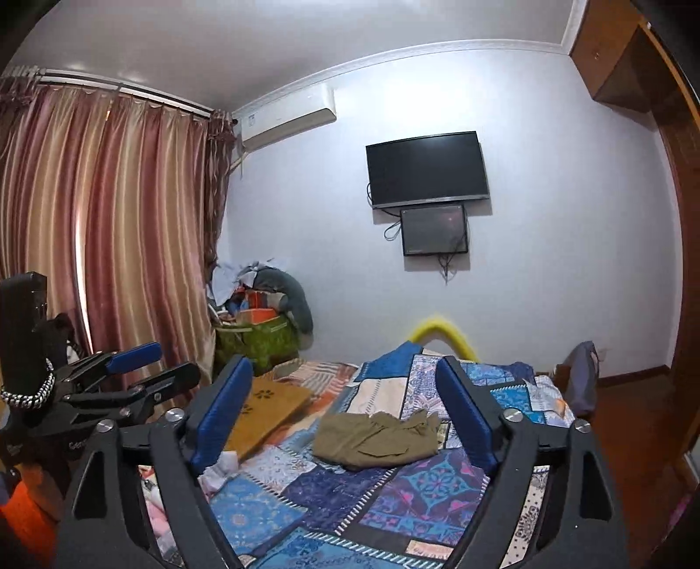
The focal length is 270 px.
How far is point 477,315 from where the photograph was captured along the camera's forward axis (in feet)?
5.054

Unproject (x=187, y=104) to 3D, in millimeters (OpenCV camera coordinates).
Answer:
(-1349, -1635, 1665)

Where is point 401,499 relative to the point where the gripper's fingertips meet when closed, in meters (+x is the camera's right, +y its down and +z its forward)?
(0.103, 0.321, 0.223)

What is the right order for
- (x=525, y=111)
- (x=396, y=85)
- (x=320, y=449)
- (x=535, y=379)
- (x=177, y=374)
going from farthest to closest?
(x=396, y=85)
(x=525, y=111)
(x=535, y=379)
(x=320, y=449)
(x=177, y=374)

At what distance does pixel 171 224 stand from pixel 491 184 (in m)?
2.193

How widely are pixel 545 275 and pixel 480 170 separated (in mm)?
768

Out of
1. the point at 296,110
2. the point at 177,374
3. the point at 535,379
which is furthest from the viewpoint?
the point at 296,110

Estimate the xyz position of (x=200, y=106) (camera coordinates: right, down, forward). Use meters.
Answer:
(-1.288, -1.690, 1.792)

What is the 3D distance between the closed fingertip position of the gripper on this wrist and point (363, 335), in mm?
1778

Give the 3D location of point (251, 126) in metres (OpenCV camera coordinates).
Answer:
(-0.767, -1.406, 1.917)

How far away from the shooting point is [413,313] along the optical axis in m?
1.718

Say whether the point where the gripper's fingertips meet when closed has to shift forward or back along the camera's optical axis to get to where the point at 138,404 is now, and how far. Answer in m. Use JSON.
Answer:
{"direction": "back", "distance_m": 0.021}

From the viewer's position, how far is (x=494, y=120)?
4.255ft

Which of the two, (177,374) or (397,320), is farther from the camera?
(397,320)

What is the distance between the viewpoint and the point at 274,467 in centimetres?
50.6

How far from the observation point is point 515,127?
1.243 meters

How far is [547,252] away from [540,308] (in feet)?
1.156

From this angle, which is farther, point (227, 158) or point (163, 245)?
point (227, 158)

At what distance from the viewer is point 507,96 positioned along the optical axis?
1.211m

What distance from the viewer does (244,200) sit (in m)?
2.203

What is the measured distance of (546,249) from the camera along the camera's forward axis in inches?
51.10

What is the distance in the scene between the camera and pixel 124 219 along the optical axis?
50.53 inches

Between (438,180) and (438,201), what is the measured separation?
0.439 feet

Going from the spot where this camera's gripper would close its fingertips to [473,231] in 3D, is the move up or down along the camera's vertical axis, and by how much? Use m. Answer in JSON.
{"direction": "up", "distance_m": 0.401}

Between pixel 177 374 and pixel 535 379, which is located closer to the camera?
pixel 177 374

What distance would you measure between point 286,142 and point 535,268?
2065 mm

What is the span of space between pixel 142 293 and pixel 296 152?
1.542 meters
